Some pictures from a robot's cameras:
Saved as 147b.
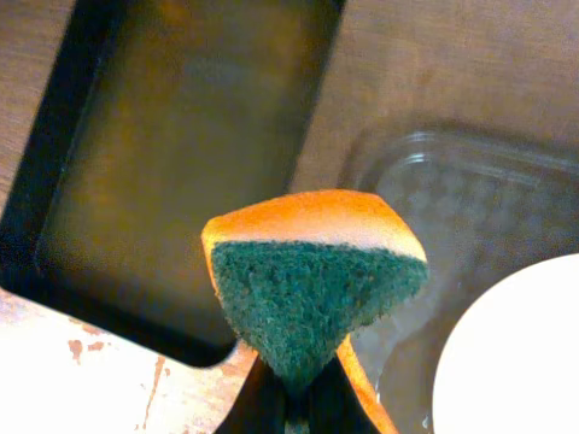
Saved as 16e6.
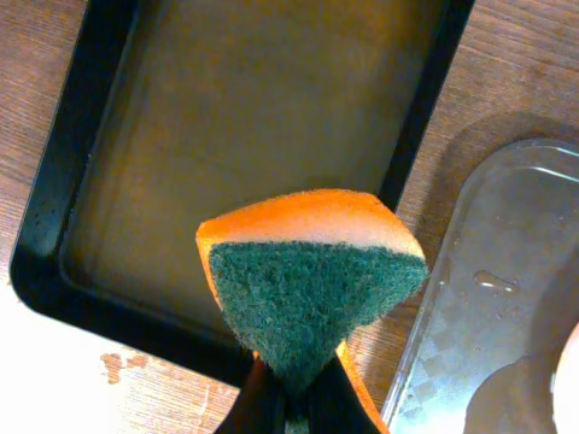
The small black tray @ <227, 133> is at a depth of 24.3cm.
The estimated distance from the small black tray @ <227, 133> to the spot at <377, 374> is 17.9cm.
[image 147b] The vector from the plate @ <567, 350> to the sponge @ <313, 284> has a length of 24.5cm.
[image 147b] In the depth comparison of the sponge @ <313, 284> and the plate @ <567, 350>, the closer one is the sponge.
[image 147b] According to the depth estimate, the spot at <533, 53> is 25.9cm from the camera.
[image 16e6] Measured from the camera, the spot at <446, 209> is 23.9cm away.
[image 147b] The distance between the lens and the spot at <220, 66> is 29.6cm.
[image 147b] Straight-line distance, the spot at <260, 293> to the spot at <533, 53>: 28.6cm.
